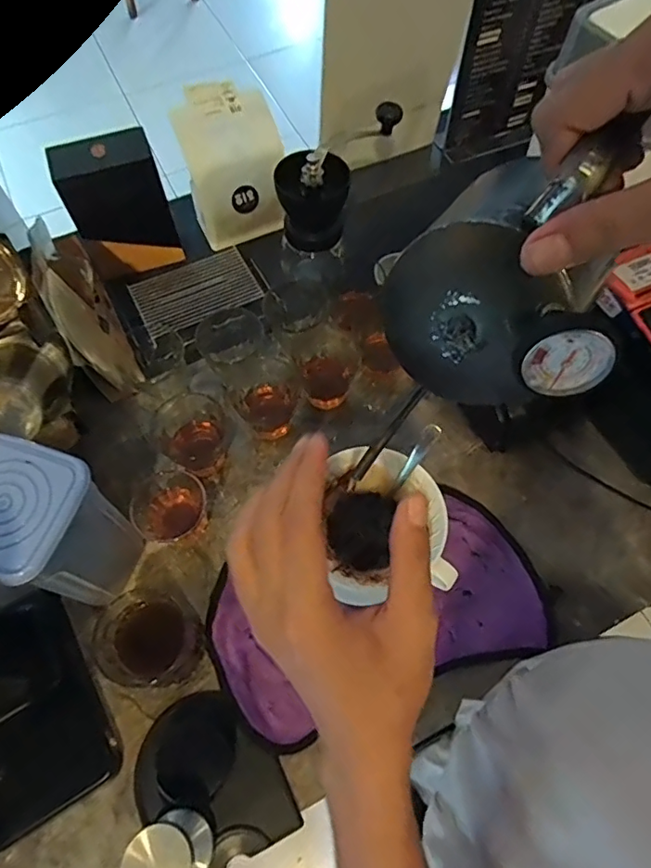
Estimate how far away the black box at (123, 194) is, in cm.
69.0
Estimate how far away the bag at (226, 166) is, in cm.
72.9
